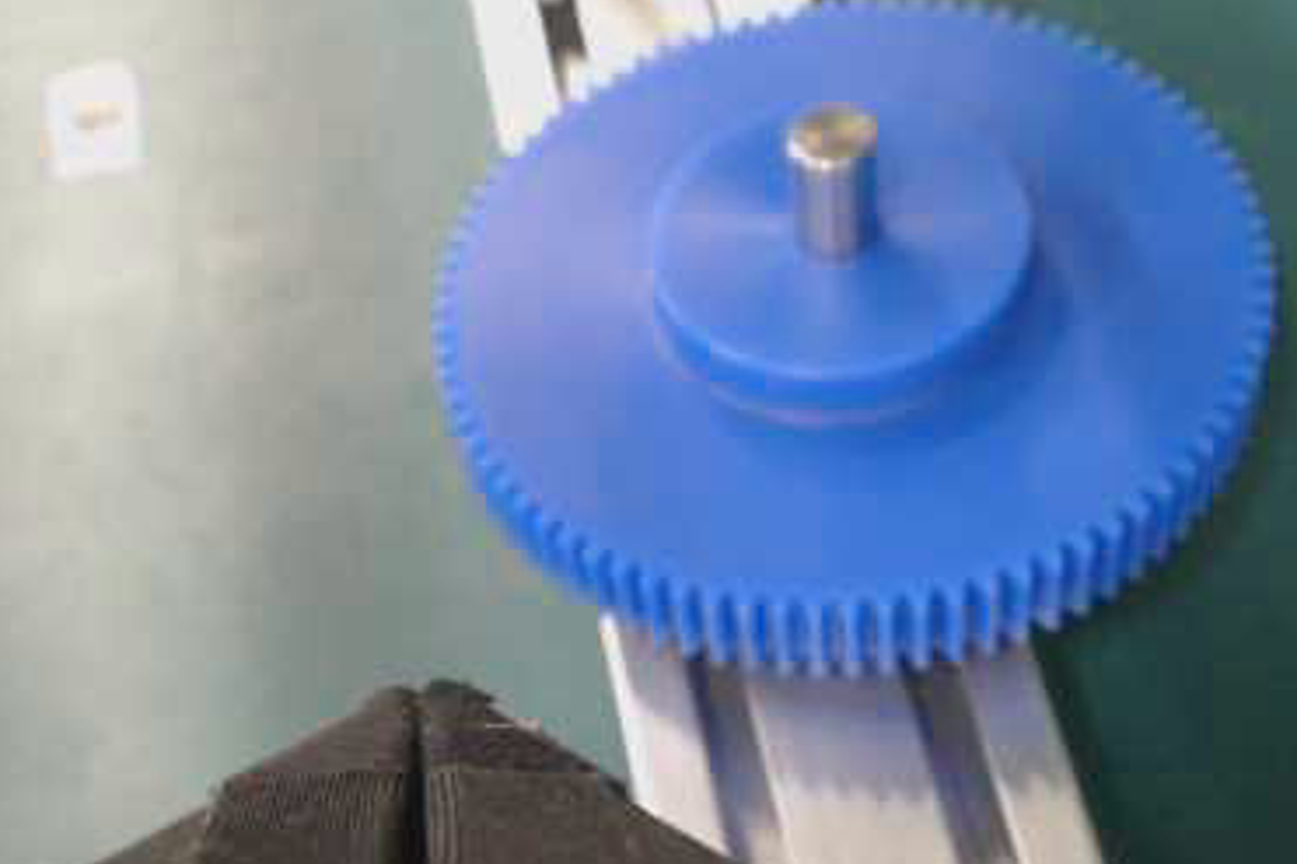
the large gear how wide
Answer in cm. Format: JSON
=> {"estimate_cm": 11.5}
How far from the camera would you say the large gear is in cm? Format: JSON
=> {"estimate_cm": 30.9}
